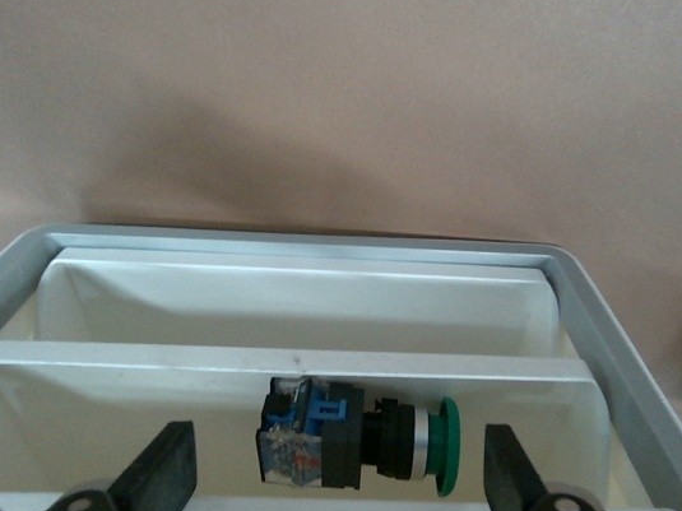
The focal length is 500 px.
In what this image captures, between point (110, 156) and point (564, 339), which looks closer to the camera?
point (564, 339)

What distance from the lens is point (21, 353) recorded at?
0.647 feet

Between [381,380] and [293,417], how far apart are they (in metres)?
0.04

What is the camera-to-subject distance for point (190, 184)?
0.843 ft

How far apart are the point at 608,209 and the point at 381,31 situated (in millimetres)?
145

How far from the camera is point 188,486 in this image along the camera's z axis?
0.15 m

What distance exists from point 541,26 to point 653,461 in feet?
0.57

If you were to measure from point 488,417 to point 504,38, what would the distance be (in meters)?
0.16

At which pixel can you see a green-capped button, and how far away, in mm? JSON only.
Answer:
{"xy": [360, 440], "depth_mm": 184}

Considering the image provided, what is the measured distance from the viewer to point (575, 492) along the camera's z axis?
18.7 centimetres

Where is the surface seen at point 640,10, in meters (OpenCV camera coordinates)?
(0.123, -0.101, 0.196)

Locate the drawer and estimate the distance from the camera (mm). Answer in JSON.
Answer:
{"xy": [305, 337], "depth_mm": 272}

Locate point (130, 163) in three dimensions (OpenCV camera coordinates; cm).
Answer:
(-10.5, -4.6, 25.3)

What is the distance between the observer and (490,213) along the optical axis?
253mm

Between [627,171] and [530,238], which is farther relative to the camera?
[530,238]

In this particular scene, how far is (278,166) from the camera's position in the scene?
24.8 cm

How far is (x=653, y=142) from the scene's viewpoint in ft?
0.74

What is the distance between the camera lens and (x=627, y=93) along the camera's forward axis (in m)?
0.21

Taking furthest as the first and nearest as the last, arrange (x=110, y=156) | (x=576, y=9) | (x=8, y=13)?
(x=110, y=156) → (x=8, y=13) → (x=576, y=9)
